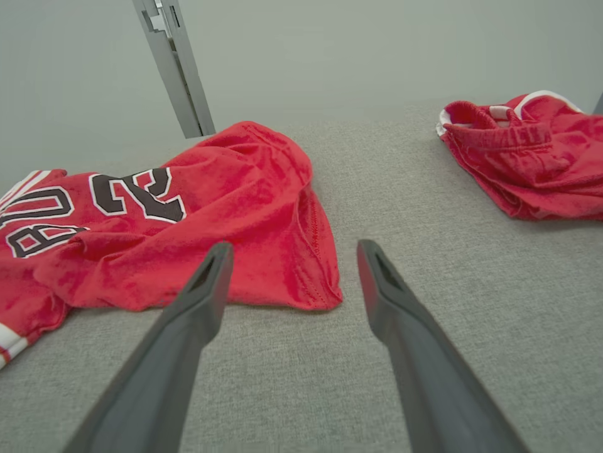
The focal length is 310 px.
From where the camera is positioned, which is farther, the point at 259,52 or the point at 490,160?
the point at 259,52

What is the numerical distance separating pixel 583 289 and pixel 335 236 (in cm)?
15.2

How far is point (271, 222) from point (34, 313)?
164 millimetres

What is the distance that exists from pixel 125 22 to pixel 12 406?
649mm

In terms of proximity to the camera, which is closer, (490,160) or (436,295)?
(436,295)

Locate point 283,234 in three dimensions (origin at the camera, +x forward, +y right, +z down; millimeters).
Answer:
(227, -13, 6)

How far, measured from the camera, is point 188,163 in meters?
0.28

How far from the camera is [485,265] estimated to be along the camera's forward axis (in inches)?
7.98

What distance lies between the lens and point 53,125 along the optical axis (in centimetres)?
65.3

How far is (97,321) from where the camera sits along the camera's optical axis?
19.1 centimetres

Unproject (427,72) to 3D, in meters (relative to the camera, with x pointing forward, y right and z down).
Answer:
(0.674, 0.270, -0.330)

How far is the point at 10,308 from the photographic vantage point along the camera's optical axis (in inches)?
7.16

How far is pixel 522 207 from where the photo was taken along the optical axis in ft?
0.73

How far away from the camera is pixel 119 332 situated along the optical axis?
7.28 inches

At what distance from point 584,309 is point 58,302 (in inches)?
12.61

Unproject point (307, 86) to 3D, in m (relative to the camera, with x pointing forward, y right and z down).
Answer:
(0.665, 0.013, -0.301)

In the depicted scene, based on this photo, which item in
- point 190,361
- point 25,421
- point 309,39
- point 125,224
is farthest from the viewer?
point 309,39

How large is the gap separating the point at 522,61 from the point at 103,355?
0.89 metres

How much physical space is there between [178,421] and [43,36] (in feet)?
2.58

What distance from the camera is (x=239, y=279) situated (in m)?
0.20

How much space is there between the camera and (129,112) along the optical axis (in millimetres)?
658

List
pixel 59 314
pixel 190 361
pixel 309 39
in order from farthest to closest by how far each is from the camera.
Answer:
pixel 309 39 > pixel 59 314 > pixel 190 361
